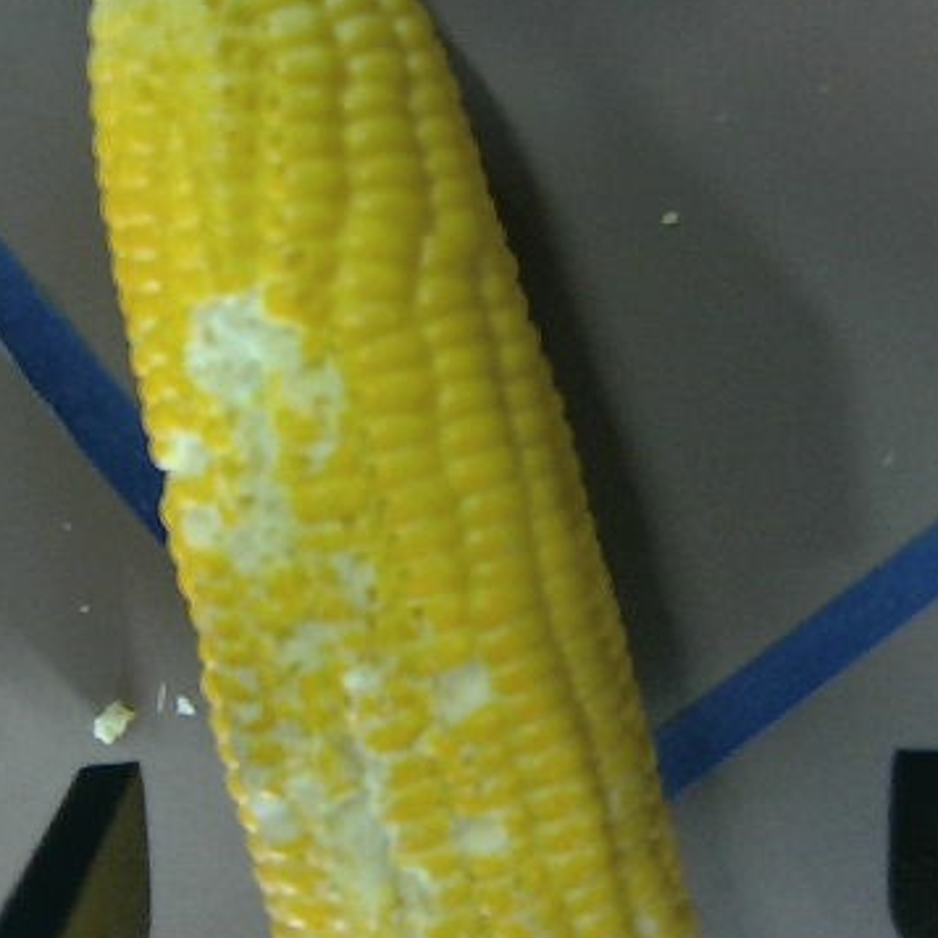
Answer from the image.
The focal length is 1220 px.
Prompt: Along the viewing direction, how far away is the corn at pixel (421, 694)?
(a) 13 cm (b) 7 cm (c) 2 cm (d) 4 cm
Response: a

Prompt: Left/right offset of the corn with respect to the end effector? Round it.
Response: left 1 cm

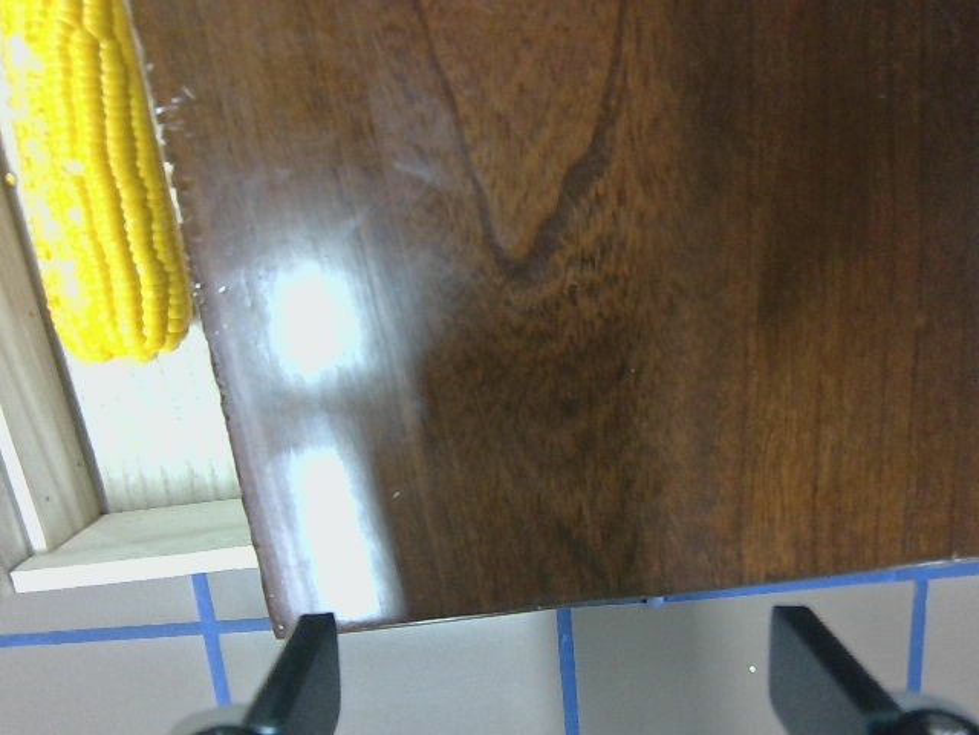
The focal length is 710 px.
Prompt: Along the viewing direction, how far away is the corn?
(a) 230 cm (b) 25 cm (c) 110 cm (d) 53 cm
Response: b

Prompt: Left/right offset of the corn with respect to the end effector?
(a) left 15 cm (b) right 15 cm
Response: a

